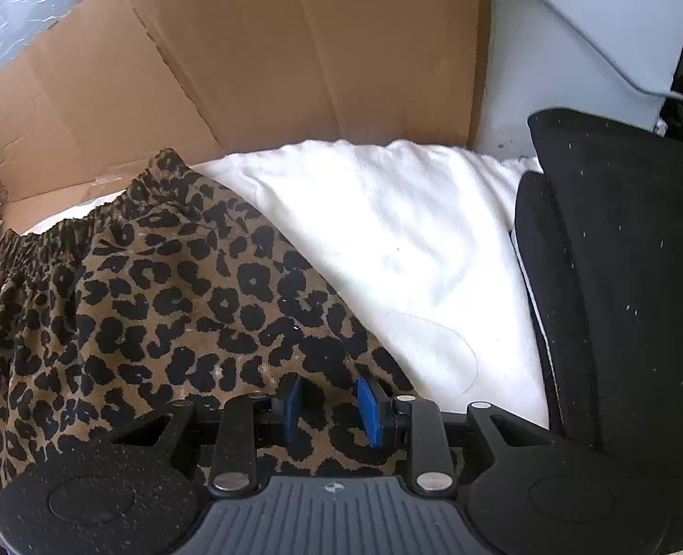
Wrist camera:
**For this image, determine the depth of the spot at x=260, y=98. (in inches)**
9.4 inches

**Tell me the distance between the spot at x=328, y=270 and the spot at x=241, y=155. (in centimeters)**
14.5 centimeters

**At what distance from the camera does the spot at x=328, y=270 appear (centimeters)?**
19.2 centimeters

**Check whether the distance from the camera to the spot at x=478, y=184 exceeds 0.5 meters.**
no

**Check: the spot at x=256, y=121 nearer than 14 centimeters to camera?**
no

